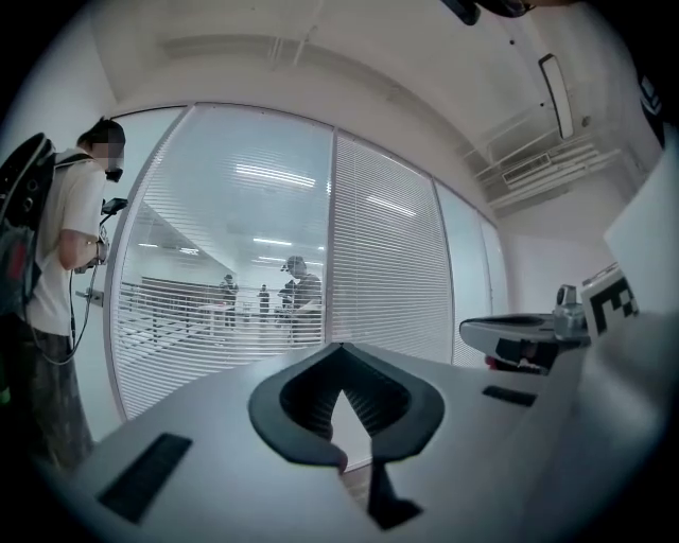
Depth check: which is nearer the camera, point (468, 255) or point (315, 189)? point (315, 189)
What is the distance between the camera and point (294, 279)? 0.658m
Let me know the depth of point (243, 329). 0.552m
